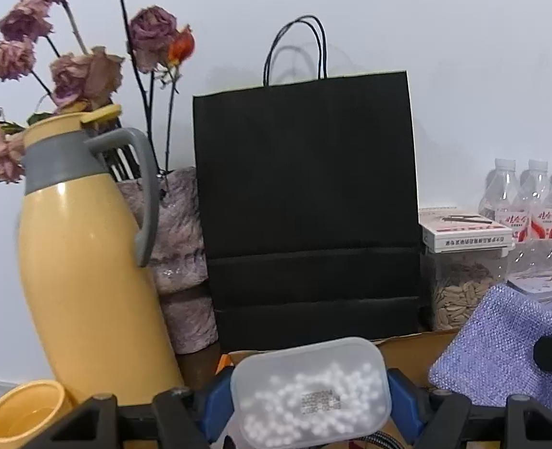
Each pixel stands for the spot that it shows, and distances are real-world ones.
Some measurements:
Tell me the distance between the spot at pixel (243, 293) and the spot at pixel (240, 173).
5.6 in
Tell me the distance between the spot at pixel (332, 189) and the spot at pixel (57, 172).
11.2 in
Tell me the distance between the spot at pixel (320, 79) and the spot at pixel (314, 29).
4.3 in
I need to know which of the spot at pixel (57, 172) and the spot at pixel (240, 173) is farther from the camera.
the spot at pixel (240, 173)
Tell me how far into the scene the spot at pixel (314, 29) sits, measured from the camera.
16.9 in
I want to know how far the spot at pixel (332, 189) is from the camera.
15.5 in
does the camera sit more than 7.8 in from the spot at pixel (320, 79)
yes
